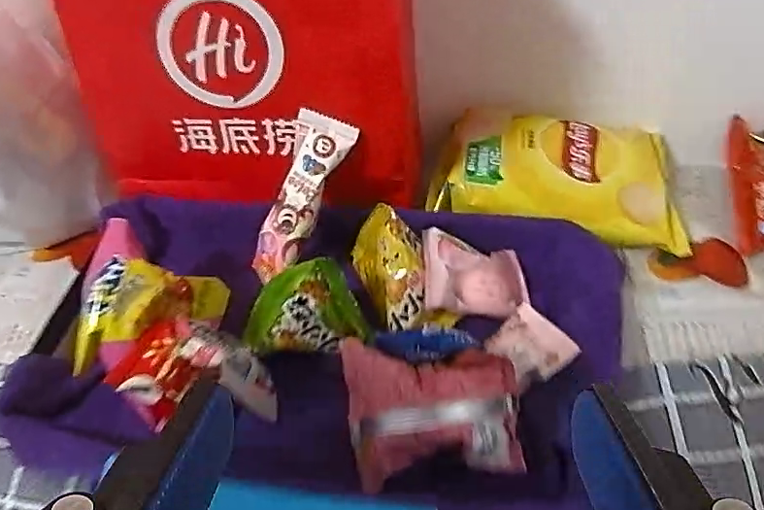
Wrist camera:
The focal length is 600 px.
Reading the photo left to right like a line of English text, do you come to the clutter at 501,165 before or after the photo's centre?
after
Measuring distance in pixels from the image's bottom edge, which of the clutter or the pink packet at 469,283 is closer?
the pink packet
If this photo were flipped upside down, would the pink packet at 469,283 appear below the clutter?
no
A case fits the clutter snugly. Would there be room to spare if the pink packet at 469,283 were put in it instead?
yes
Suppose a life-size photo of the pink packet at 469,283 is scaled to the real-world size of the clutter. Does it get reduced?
no
